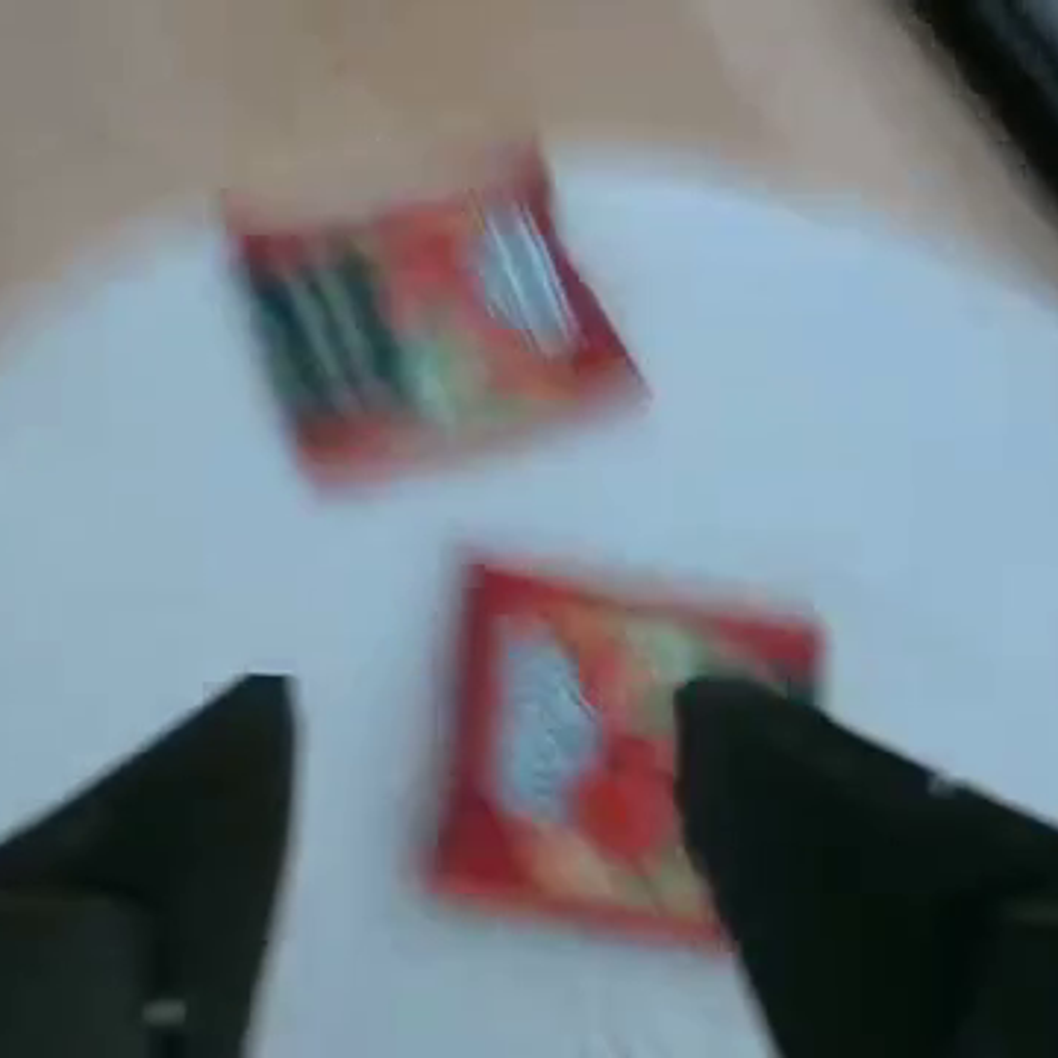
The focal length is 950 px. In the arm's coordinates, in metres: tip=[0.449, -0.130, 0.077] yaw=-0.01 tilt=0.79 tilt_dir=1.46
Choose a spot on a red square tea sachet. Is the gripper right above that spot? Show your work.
Red square tea sachet: pixel (556, 841)
Where the gripper would land: (412, 795)
Offset right in the image: about 0.026 m
Offset up in the image: about -0.008 m
Image right, in the arm's axes = (cos(yaw), sin(yaw)) = (cos(-0.01), sin(-0.01)) = (1.000, -0.010)
Image up, in the arm's axes = (-sin(yaw), cos(yaw)) = (0.010, 1.000)
Move = offset right * image right + offset up * image up = 0.026 * (1.000, -0.010) + (-0.008) * (0.010, 1.000) = (0.026, -0.008) m
Goal = tip + move = (0.449, -0.130) + (0.026, -0.008) = (0.475, -0.138) m
Length of the move = sqrt(0.026^2 + (-0.008)^2) = 0.027 m
Lined up (within 0.02 m)? 0.027 >= 0.02, so no
